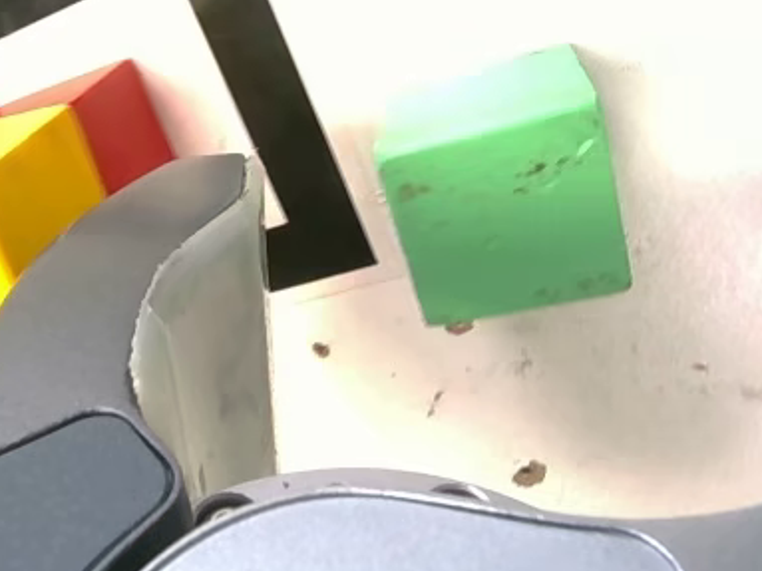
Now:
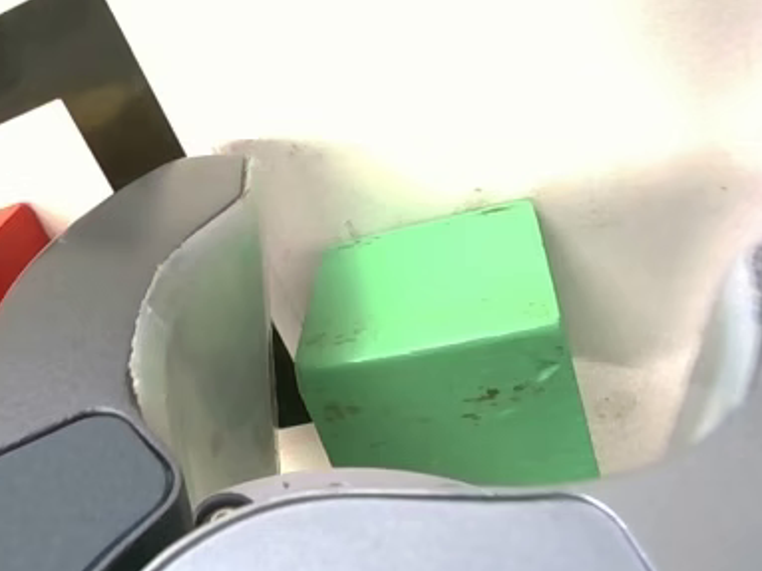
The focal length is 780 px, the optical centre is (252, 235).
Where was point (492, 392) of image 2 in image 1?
[539, 167]
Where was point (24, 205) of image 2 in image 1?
[128, 62]
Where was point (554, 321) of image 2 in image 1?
[590, 104]
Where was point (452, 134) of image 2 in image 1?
out of view
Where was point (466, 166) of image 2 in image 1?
[512, 18]
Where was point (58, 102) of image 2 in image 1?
out of view
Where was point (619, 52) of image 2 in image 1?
out of view
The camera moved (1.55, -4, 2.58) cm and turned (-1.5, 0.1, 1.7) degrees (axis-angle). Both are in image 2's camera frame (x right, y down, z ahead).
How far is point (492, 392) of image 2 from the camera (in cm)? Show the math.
Match in image 1: (539, 167)
Lens distortion: small
With the camera's turn undone = (539, 167) rotated by (1.5, -0.1, -1.7) degrees = (536, 138)
Shift in y = 138 - 392 = -254 px
Pixels from centre = 138 - 235 = -97 px
Depth = (focal length * move down - pixels from centre * move ahead) / shift = (780 * (-4) - (-97) * 2.58) / (-254) = (-3120 - (-250.26)) / (-254) = -2869.74 / (-254) = 11.3 cm
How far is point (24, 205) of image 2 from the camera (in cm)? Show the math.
Match in image 1: (128, 62)
Lens distortion: small
With the camera's turn undone = (128, 62) rotated by (1.5, -0.1, -1.7) degrees = (120, 44)
Shift in y = 44 - 205 = -161 px
Pixels from centre = 44 - 235 = -191 px
Depth = (focal length * move down - pixels from centre * move ahead) / shift = (780 * (-4) - (-191) * 2.58) / (-161) = (-3120 - (-492.78)) / (-161) = -2627.22 / (-161) = 16.3 cm
